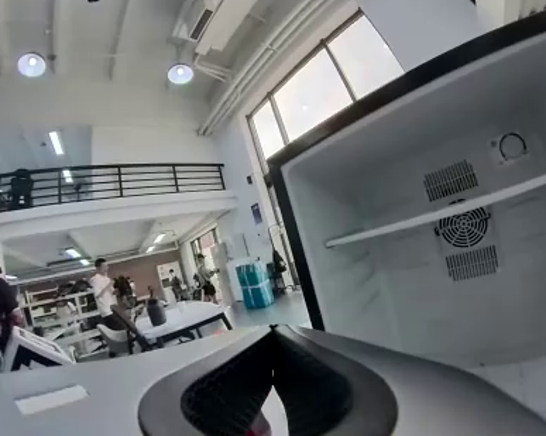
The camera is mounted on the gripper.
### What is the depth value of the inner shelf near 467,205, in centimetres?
17.0 centimetres

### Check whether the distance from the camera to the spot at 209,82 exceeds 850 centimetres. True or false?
false

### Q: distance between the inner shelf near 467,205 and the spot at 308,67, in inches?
183.7 inches

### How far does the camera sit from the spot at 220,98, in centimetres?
456.0 centimetres

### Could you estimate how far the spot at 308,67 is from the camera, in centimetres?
370.9 centimetres

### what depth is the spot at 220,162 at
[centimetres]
554.5 centimetres

